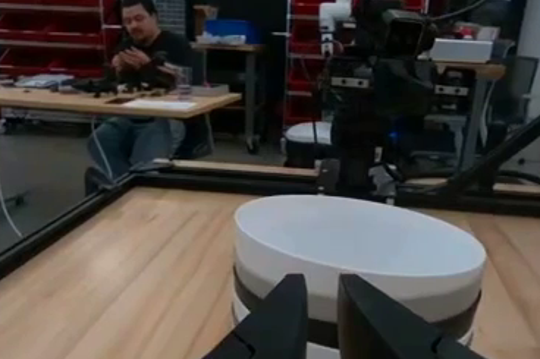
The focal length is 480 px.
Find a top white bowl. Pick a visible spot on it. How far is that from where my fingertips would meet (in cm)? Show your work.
Where the fingertips would meet: pixel (330, 301), depth: about 11.0 cm
Top white bowl: pixel (320, 236), depth: about 30.2 cm
Ahead = object depth - fingertip depth = 30.2 - 11.0 = 19.2 cm
Right of the fingertips: about 1.2 cm
Down from the fingertips: about -0.8 cm
Distance = sqrt(ahead^2 + right^2 + down^2) = sqrt(19.2^2 + 1.2^2 + (-0.8)^2) = 19.3 cm
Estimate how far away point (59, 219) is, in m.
0.604
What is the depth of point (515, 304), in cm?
47.4
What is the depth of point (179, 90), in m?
2.485
